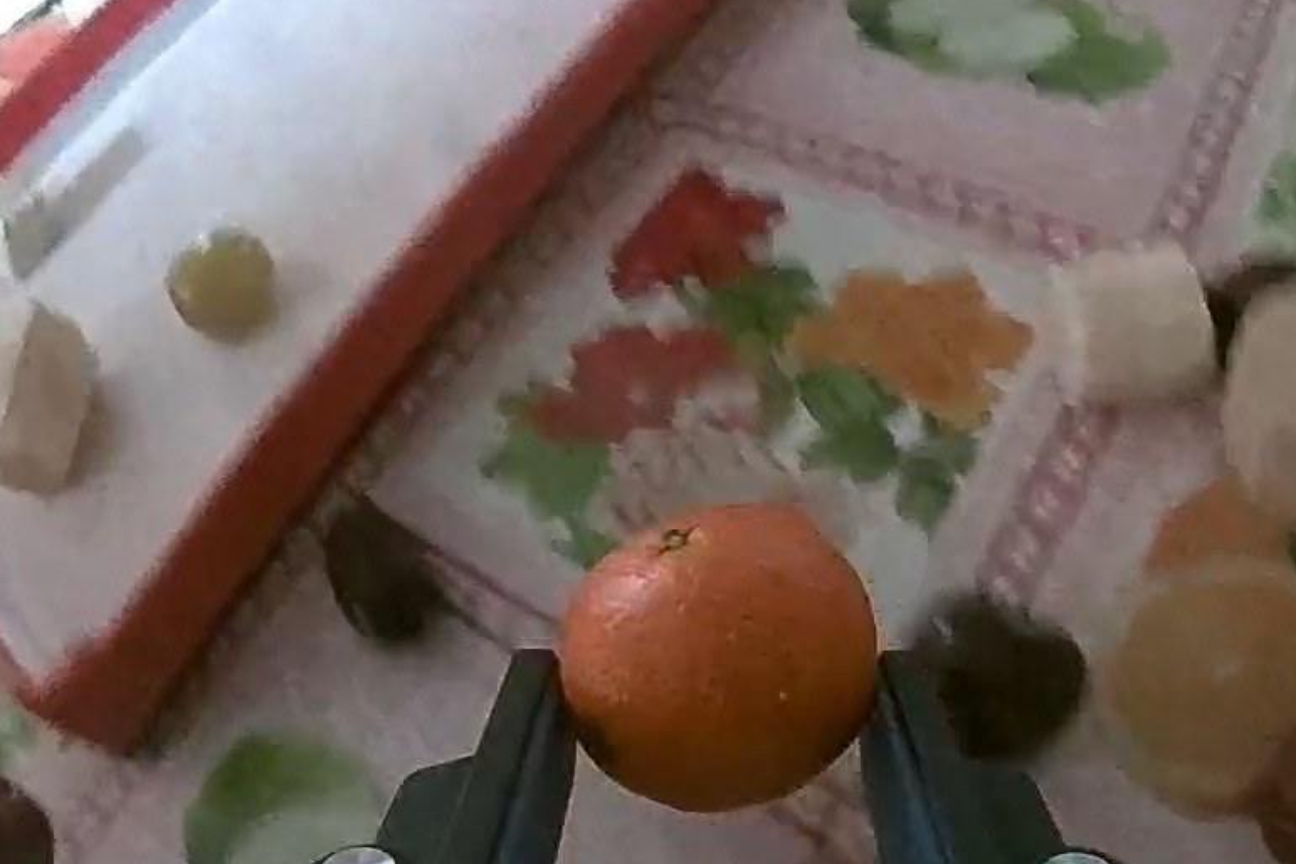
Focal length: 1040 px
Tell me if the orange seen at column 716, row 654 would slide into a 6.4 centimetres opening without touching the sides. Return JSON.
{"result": true}

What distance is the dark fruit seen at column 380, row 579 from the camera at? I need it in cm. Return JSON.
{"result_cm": 17.3}

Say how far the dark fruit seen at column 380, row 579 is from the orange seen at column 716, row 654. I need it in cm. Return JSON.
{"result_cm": 9.0}

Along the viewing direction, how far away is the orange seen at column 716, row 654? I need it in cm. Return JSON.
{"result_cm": 10.4}

